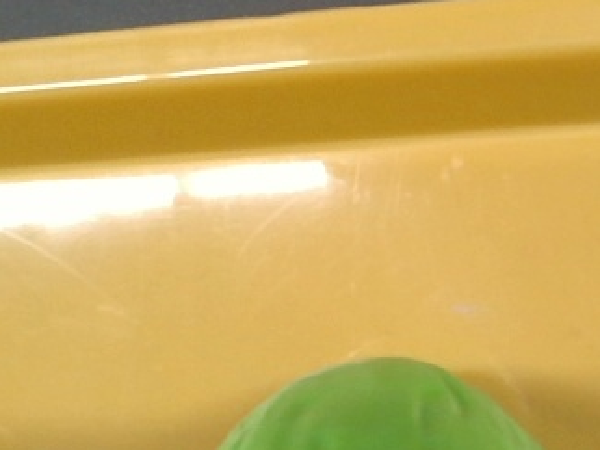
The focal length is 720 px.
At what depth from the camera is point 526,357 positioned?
0.173 metres

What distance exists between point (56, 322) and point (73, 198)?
33 mm

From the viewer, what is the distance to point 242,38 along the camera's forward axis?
0.174 metres

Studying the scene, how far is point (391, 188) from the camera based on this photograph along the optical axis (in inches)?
7.29

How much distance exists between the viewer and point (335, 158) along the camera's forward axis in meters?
0.189

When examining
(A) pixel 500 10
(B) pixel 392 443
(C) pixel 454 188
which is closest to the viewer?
(B) pixel 392 443

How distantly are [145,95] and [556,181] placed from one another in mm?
102

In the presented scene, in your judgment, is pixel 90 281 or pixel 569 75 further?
pixel 90 281

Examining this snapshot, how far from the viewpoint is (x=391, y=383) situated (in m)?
0.116

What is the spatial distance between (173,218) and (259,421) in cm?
9.1

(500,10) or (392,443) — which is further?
(500,10)

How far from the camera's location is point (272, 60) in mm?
172

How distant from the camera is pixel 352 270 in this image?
18.5 cm

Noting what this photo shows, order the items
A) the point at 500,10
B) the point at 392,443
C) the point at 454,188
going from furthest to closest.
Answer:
the point at 454,188
the point at 500,10
the point at 392,443

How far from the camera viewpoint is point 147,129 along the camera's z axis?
0.627ft

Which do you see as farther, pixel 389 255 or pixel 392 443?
pixel 389 255

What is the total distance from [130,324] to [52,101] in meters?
0.058

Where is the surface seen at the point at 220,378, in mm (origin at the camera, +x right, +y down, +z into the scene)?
(-20, 40, 189)

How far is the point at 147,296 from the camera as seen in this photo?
196 mm

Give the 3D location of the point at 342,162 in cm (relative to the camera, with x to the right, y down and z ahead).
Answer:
(1.1, -1.6, 18.8)

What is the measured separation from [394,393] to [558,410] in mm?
78

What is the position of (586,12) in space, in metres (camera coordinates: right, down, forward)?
(0.064, -0.048, 0.157)

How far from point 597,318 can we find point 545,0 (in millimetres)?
77
